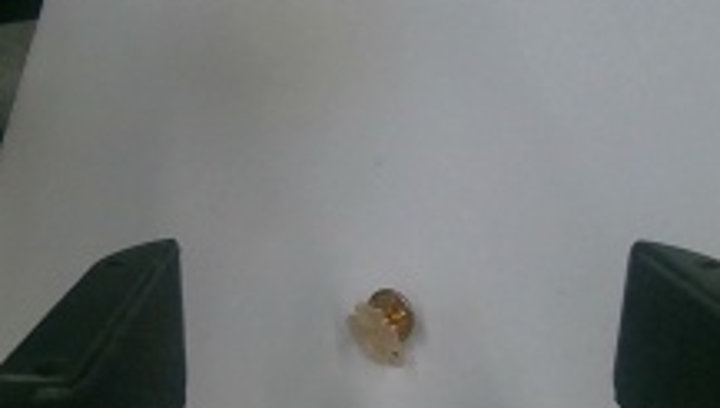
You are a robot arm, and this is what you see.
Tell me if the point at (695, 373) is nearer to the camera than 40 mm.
No.
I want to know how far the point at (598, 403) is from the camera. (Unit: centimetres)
Estimated at 13.6 cm.
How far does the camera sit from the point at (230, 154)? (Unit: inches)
I'd say 7.3 in.
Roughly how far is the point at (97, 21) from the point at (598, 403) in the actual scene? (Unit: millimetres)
That's roughly 185 mm.
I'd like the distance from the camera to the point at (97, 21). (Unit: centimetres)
Approximately 22.9 cm.
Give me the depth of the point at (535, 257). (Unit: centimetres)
Approximately 15.9 cm.
